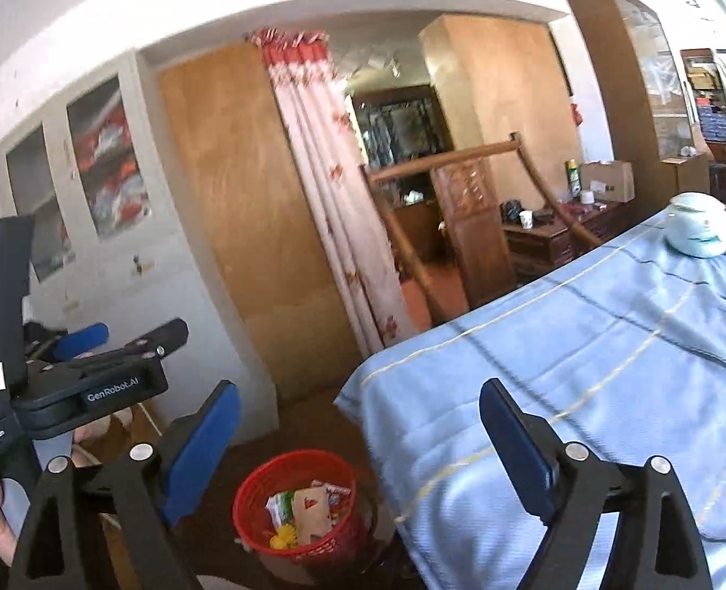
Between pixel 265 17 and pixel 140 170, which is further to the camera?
pixel 265 17

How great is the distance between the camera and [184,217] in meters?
1.125

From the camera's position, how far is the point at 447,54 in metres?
1.627

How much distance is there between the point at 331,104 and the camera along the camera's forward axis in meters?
1.455

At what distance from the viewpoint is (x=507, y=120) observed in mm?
1767

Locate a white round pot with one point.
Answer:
(700, 231)

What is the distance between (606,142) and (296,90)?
219.6 centimetres

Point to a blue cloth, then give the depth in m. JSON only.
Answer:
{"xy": [603, 358], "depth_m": 0.261}

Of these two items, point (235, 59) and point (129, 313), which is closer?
point (129, 313)

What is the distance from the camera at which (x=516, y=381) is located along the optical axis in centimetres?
28.0

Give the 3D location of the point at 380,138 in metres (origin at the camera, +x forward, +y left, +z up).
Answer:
(3.633, -0.206, 1.853)

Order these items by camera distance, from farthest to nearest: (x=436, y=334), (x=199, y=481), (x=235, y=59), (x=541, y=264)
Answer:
(x=541, y=264), (x=235, y=59), (x=436, y=334), (x=199, y=481)

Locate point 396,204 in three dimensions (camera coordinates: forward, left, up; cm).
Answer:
(354.7, -36.7, 99.4)

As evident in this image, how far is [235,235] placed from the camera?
4.951 ft

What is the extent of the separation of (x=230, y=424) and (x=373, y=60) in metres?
3.317

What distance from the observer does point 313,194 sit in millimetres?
1539

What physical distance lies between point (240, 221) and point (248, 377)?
732 mm

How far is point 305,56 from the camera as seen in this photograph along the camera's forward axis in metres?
1.336

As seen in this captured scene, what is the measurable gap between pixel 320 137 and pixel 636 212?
7.162 feet
